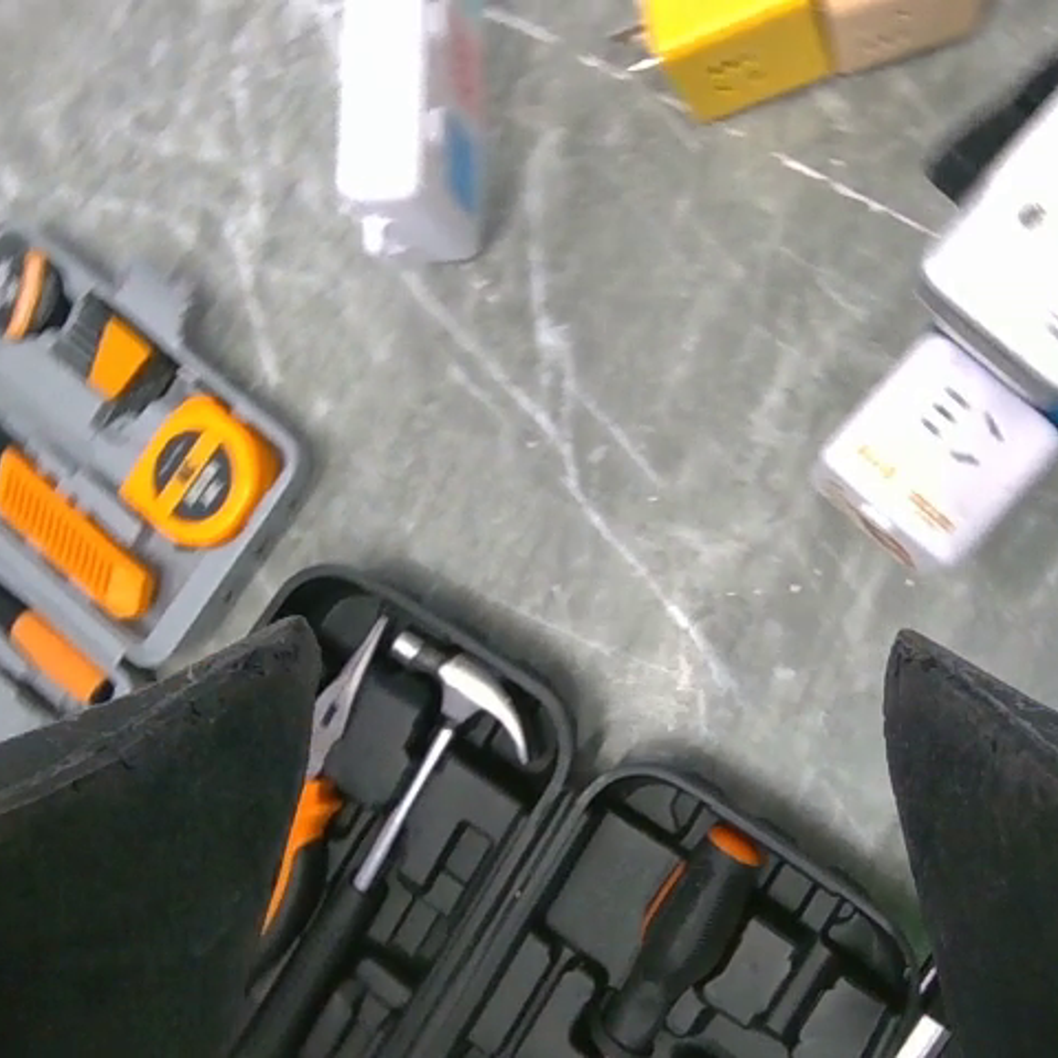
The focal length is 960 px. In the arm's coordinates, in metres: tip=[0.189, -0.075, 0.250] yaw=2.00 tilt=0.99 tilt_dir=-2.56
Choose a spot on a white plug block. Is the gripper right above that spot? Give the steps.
White plug block: at (942, 450)
Spot straight below the gripper: (753, 629)
Gap right in the image ≈ 0.066 m
Gap up in the image ≈ 0.059 m
Image right, in the arm's axes = (cos(yaw), sin(yaw)) = (cos(2.00), sin(2.00)) = (-0.416, 0.909)
Image up, in the arm's axes = (-sin(yaw), cos(yaw)) = (-0.909, -0.416)
Move = gap right * image right + gap up * image up = 0.066 * (-0.416, 0.909) + 0.059 * (-0.909, -0.416) = (-0.081, 0.035) m
New position = tip + move = (0.189, -0.075) + (-0.081, 0.035) = (0.108, -0.040) m
Length of the move = sqrt((-0.081)^2 + 0.035^2) = 0.088 m
Lined up (within 0.02 m)? 0.088 >= 0.02, so no
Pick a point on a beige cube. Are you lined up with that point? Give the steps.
Beige cube: at (878, 42)
Spot straight below the gripper: (753, 629)
Gap right in the image ≈ 0.050 m
Gap up in the image ≈ 0.228 m
Image right, in the arm's axes = (cos(yaw), sin(yaw)) = (cos(2.00), sin(2.00)) = (-0.416, 0.909)
Image up, in the arm's axes = (-sin(yaw), cos(yaw)) = (-0.909, -0.416)
Move = gap right * image right + gap up * image up = 0.050 * (-0.416, 0.909) + 0.228 * (-0.909, -0.416) = (-0.228, -0.049) m
New position = tip + move = (0.189, -0.075) + (-0.228, -0.049) = (-0.039, -0.124) m
Length of the move = sqrt((-0.228)^2 + (-0.049)^2) = 0.233 m
Lined up (within 0.02 m)? 0.233 >= 0.02, so no
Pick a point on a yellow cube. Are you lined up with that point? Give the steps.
Yellow cube: at (741, 54)
Spot straight below the gripper: (753, 629)
Gap right in the image ≈ -0.001 m
Gap up in the image ≈ 0.215 m
Image right, in the arm's axes = (cos(yaw), sin(yaw)) = (cos(2.00), sin(2.00)) = (-0.416, 0.909)
Image up, in the arm's axes = (-sin(yaw), cos(yaw)) = (-0.909, -0.416)
Move = gap right * image right + gap up * image up = -0.001 * (-0.416, 0.909) + 0.215 * (-0.909, -0.416) = (-0.195, -0.090) m
New position = tip + move = (0.189, -0.075) + (-0.195, -0.090) = (-0.006, -0.165) m
Length of the move = sqrt((-0.195)^2 + (-0.090)^2) = 0.215 m
Lined up (within 0.02 m)? 0.215 >= 0.02, so no
